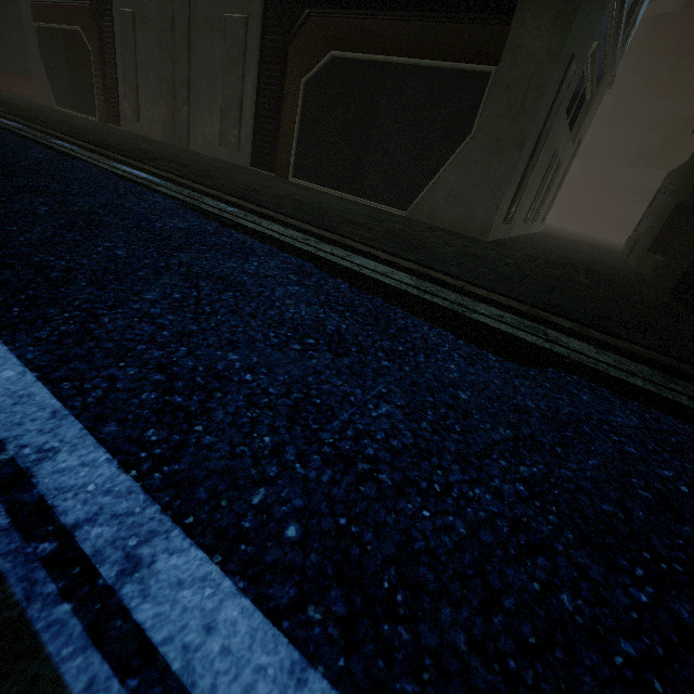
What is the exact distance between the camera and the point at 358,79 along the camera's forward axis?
28.8 feet

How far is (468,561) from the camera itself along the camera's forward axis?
1.05 m

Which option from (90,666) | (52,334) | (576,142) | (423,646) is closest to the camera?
(90,666)

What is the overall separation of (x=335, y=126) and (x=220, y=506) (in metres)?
10.7

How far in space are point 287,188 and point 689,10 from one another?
46.5 m

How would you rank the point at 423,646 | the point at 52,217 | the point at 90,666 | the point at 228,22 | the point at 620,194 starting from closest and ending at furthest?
the point at 90,666
the point at 423,646
the point at 52,217
the point at 228,22
the point at 620,194

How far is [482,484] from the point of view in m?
1.34

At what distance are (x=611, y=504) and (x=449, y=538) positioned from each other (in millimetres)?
798

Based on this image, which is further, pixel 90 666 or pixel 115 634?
pixel 115 634

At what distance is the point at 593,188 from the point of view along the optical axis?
37.7m

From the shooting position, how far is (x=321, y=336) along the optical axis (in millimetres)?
2125

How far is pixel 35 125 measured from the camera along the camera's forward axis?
28.6ft

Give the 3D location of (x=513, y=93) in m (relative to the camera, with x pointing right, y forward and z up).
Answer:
(3.42, 7.12, 5.20)

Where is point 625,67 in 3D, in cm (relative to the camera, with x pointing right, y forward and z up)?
(2743, 3422, 2754)

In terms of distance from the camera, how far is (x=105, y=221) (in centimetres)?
317

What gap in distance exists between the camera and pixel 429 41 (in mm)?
7668

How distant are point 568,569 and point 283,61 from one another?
12.6 m

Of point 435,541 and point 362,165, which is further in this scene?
point 362,165

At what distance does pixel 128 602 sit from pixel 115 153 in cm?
914

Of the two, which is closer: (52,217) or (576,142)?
(52,217)

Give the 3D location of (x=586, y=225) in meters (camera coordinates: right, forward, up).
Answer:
(26.72, 38.78, 13.63)

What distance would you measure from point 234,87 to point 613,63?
13365mm

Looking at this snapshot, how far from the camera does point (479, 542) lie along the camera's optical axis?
3.65ft
